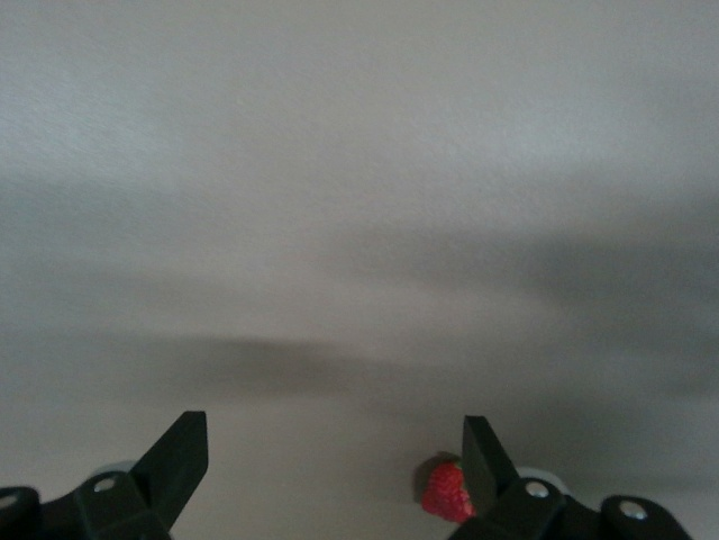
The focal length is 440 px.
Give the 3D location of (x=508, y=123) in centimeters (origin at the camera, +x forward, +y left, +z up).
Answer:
(22.6, -7.6, 7.9)

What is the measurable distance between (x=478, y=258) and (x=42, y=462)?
258mm

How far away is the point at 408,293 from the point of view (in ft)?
0.774

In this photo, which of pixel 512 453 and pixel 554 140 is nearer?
pixel 554 140

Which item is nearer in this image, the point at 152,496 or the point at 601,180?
the point at 152,496

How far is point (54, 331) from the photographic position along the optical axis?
0.219 m

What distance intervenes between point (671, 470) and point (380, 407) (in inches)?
7.71

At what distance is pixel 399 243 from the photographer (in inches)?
9.09

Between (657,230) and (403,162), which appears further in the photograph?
(657,230)

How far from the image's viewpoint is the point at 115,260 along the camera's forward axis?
216mm

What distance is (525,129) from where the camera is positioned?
22.8cm

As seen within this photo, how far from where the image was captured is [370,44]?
0.697ft

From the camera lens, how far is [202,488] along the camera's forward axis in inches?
9.52

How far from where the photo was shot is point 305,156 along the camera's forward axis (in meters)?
0.218

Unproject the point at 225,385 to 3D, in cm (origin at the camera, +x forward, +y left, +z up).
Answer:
(23.3, 7.4, -5.9)

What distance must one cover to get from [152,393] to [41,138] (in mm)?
136

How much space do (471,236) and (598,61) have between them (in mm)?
113
